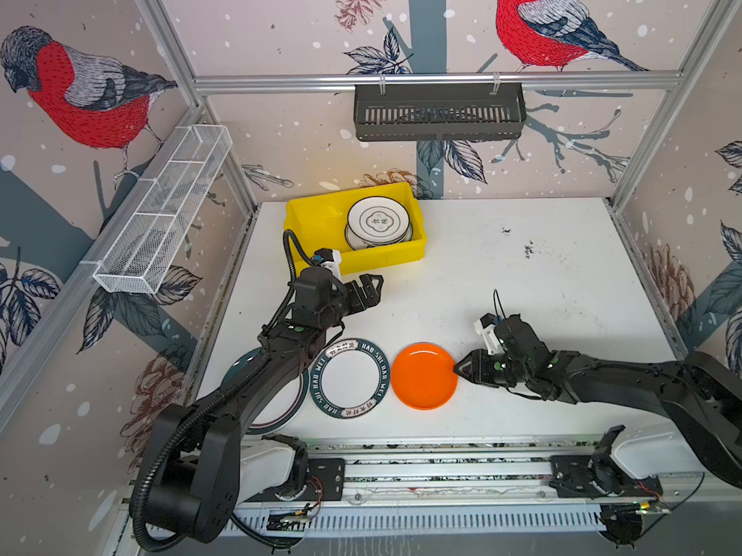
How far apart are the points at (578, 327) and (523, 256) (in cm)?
24.2
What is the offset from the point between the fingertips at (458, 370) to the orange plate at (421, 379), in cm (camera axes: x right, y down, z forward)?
-8.4, 2.2, 0.6
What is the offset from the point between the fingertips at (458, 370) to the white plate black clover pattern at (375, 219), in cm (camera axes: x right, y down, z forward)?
-21.3, -35.1, 26.9
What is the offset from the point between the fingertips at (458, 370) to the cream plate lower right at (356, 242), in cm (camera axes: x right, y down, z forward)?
-26.5, -28.3, 24.6
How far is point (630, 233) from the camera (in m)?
1.227
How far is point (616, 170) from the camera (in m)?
1.216
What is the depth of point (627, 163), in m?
1.184
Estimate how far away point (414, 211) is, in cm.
111.7
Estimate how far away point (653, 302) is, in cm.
105.9
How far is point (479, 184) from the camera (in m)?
1.256
